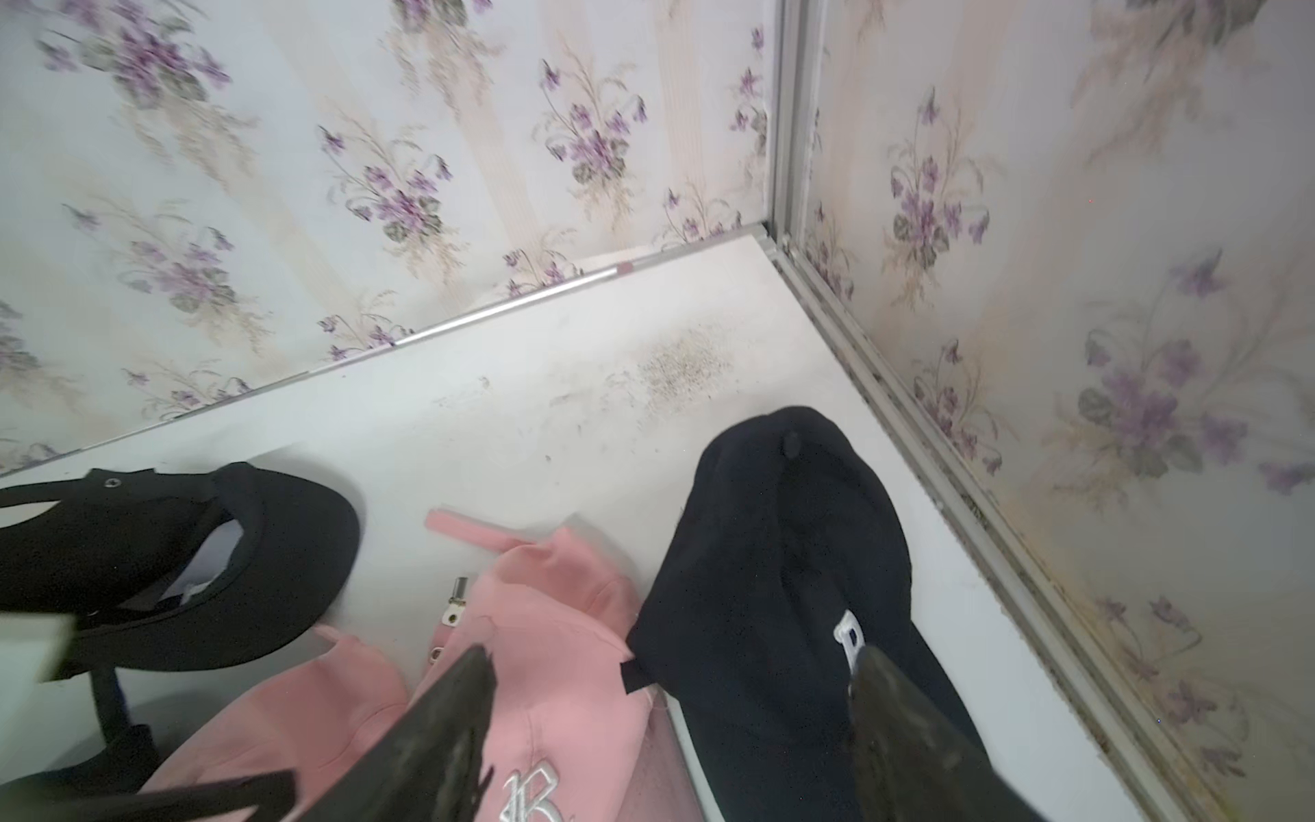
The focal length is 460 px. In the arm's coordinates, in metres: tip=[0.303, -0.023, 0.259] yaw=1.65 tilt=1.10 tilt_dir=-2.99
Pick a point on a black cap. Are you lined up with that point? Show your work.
Black cap: pixel (787, 552)
Spot straight below the gripper: (717, 734)
Offset right in the picture: about 0.049 m
Offset up in the picture: about 0.082 m
Picture right, in the arm's axes = (cos(yaw), sin(yaw)) = (cos(1.65), sin(1.65)) = (-0.079, 0.997)
Picture up, in the arm's axes = (-sin(yaw), cos(yaw)) = (-0.997, -0.079)
Move = offset right * picture right + offset up * picture up = 0.049 * (-0.079, 0.997) + 0.082 * (-0.997, -0.079) = (-0.086, 0.042) m
Goal = tip + move = (0.303, -0.023) + (-0.086, 0.042) = (0.217, 0.019) m
Length of the move = sqrt((-0.086)^2 + 0.042^2) = 0.096 m
Lined up (within 0.02 m)? 0.096 >= 0.02, so no
